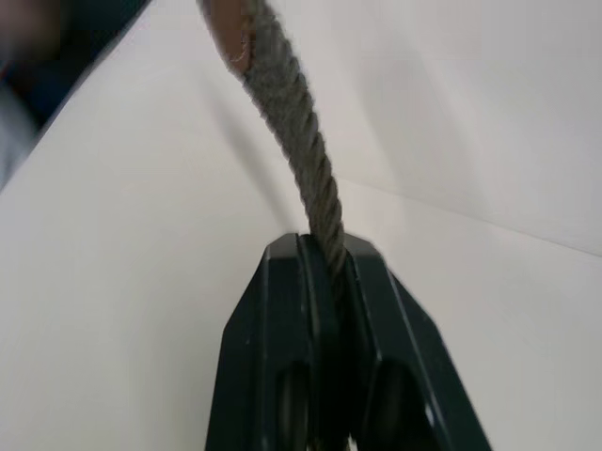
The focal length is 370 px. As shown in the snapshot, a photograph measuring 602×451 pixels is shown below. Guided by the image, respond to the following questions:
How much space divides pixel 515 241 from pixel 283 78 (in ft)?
0.469

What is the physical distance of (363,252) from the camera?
0.071 metres

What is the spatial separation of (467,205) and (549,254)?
1.59 inches

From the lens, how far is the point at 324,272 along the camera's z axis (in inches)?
2.72

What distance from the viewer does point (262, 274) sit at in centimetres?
6.6

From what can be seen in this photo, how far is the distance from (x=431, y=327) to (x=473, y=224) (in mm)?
128

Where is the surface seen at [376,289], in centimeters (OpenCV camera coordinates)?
(1.3, 1.1, 6.4)

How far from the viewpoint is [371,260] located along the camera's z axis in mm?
69

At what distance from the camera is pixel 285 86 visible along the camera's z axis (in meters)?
0.067

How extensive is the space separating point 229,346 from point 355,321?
0.021 metres

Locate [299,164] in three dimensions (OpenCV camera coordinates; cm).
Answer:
(0.0, -1.1, 7.1)

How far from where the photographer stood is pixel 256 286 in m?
0.067

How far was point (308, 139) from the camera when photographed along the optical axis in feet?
0.226

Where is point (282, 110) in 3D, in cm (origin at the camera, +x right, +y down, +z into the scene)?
(-0.3, -2.1, 6.8)

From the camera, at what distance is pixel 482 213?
0.175 metres

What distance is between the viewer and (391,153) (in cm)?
20.6
